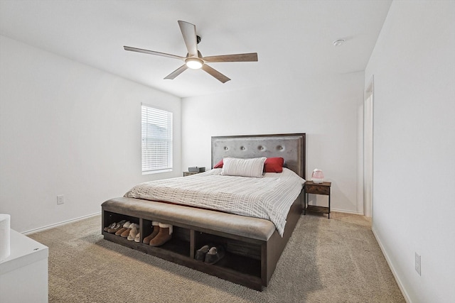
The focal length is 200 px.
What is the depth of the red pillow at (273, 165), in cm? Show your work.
Opposite edges: (263, 165), (283, 165)
Actual span: about 35.4 cm
Apparent span = 283 - 263 = 20 px
Depth = focal length * actual span / apparent span = 200 * 35.4 / 20 = 354.0 cm
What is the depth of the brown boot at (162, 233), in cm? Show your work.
Opposite edges: (167, 224), (156, 246)
Actual span: about 25.7 cm
Apparent span = sqrt((167 - 156)^2 + (246 - 224)^2) = 25 px
Depth = focal length * actual span / apparent span = 200 * 25.7 / 25 = 205.6 cm
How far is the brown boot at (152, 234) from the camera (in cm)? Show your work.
Opposite edges: (157, 222), (146, 244)
Actual span: about 25.9 cm
Apparent span = sqrt((157 - 146)^2 + (244 - 222)^2) = 25 px
Depth = focal length * actual span / apparent span = 200 * 25.9 / 25 = 207.2 cm
